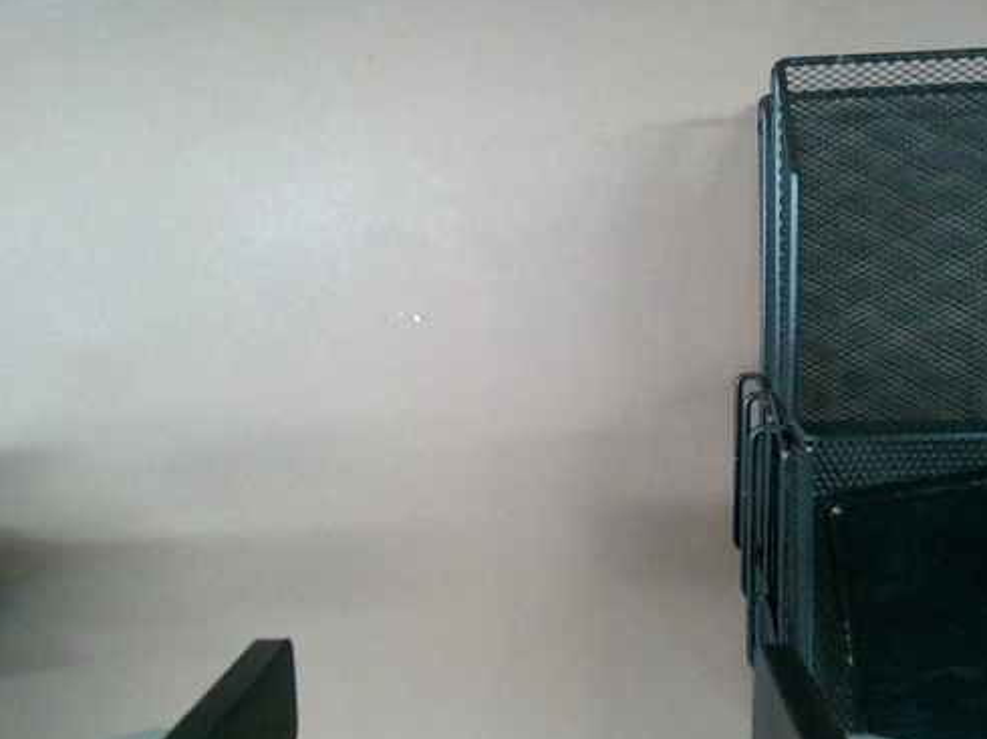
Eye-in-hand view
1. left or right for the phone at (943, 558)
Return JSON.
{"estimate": "right"}
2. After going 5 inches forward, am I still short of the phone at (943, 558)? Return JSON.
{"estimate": false}
